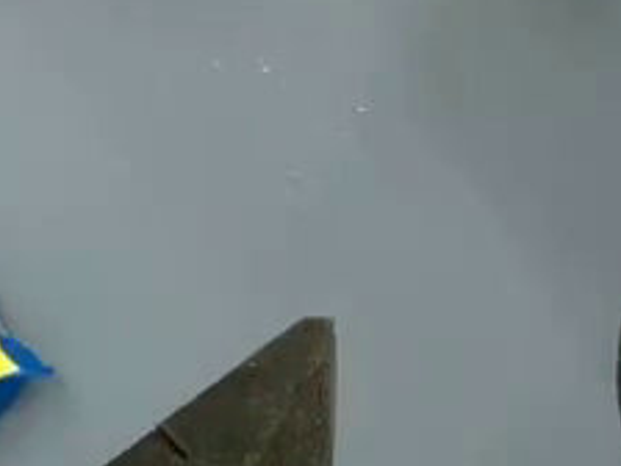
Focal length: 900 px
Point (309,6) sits 12.9 inches from the camera.
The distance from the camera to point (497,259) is 10.1 inches.
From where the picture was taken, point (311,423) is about 3.4 inches away.
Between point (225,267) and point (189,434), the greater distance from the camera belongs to point (225,267).
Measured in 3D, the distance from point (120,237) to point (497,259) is 4.6 inches.
